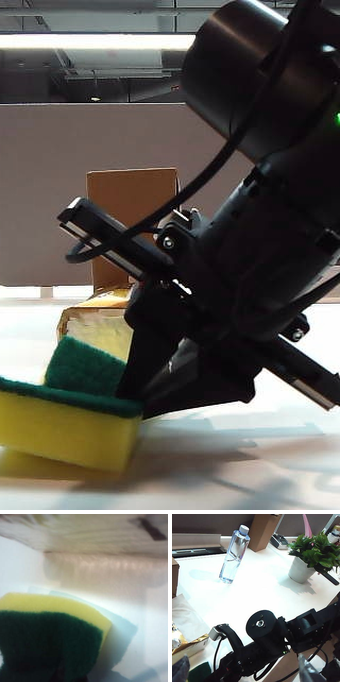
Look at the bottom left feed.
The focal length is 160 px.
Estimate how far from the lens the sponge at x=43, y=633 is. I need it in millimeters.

The sponge at x=43, y=633 sits about 85 millimeters away.

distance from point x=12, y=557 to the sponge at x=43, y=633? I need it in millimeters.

Just about 72 millimeters.

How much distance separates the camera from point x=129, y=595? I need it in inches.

Roughly 2.8 inches.

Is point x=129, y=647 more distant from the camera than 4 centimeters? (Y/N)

Y

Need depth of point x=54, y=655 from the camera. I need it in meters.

Point x=54, y=655 sits about 0.084 meters away.

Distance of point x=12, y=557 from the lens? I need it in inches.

4.9 inches from the camera.

